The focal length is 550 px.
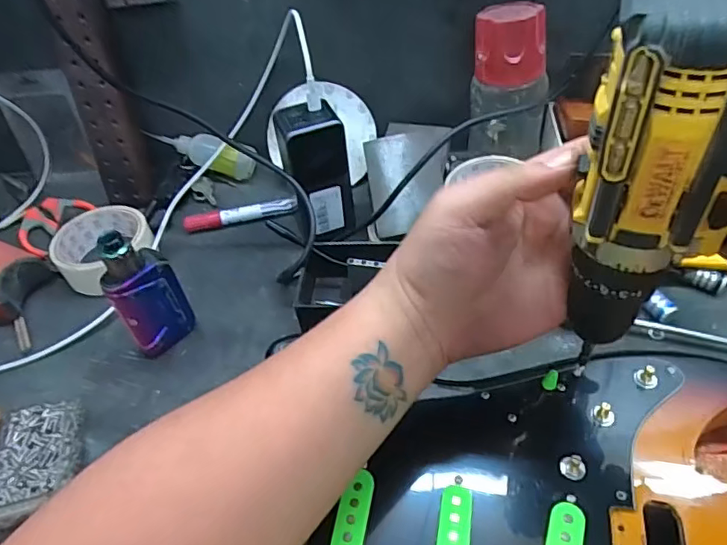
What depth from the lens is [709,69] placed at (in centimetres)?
18.6

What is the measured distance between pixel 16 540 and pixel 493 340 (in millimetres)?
251

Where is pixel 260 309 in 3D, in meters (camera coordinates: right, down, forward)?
(-0.095, 0.034, 0.501)

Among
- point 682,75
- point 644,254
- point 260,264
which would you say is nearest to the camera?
point 682,75

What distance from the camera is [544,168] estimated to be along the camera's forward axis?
0.26 meters

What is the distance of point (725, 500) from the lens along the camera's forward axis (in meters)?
0.31

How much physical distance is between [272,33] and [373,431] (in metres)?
0.43

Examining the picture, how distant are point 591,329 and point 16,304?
1.636 ft

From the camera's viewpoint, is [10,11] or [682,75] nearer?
[682,75]

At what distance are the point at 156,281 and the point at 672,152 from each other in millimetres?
366

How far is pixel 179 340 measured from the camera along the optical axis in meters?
0.48

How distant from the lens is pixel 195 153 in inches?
25.27

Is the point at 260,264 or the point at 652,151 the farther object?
the point at 260,264

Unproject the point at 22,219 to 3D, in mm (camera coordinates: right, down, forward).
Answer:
(-386, -61, 619)

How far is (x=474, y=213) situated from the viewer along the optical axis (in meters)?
0.27

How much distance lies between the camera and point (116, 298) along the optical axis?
420mm

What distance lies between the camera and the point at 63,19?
51.8 centimetres

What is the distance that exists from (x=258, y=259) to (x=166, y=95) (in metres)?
0.21

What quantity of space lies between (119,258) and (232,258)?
0.15 metres

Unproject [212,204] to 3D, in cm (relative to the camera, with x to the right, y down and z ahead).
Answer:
(-17.1, -7.7, 61.8)

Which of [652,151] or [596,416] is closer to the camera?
[652,151]

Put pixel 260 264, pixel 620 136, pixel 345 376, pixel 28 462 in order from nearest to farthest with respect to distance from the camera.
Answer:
1. pixel 620 136
2. pixel 345 376
3. pixel 28 462
4. pixel 260 264

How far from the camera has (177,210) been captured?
59.5 cm
